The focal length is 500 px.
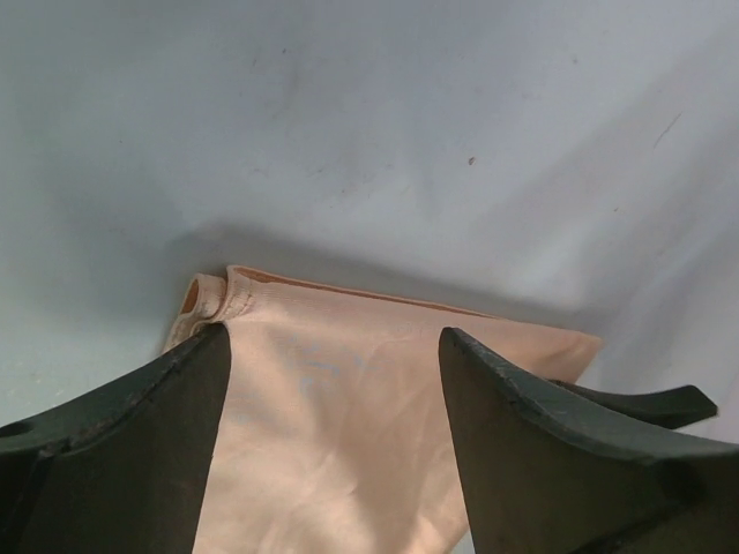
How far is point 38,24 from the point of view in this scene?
8.6 cm

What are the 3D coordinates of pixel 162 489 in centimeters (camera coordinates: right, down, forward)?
(-4.2, 4.3, 9.7)

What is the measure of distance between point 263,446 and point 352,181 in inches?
4.34

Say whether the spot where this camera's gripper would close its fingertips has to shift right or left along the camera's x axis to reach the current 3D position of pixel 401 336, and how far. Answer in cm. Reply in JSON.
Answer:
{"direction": "right", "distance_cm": 2.5}

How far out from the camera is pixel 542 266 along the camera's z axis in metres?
0.24

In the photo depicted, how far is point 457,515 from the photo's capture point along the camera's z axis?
1.096 ft

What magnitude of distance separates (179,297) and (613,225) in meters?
0.22

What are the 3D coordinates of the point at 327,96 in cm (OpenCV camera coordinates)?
(-1.1, -4.7, 12.8)

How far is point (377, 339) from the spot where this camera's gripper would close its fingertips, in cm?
4.8

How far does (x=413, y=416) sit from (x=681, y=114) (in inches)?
7.35

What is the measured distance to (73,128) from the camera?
98mm

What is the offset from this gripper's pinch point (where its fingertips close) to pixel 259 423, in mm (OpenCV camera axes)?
(-28, 36, 33)

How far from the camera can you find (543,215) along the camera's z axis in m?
0.22

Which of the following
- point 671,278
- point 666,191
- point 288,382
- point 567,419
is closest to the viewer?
point 567,419

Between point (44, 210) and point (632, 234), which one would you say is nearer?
point (44, 210)

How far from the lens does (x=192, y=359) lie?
0.383ft

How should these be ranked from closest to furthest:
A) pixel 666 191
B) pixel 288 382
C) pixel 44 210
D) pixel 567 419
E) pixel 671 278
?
pixel 567 419, pixel 44 210, pixel 288 382, pixel 666 191, pixel 671 278

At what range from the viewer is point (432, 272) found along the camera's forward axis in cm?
19.5

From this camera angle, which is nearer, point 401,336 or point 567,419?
point 567,419

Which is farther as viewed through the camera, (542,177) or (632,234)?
(632,234)

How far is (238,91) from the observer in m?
0.11

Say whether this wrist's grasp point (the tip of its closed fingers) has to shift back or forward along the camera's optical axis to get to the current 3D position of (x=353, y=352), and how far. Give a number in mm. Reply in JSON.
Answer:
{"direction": "forward", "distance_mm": 41}

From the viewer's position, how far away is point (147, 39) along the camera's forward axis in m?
0.10

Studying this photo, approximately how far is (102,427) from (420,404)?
18.6 centimetres

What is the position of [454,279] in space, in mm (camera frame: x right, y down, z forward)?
(34, 1, 206)

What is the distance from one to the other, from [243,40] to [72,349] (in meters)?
0.09

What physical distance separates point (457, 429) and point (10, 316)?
0.11 metres
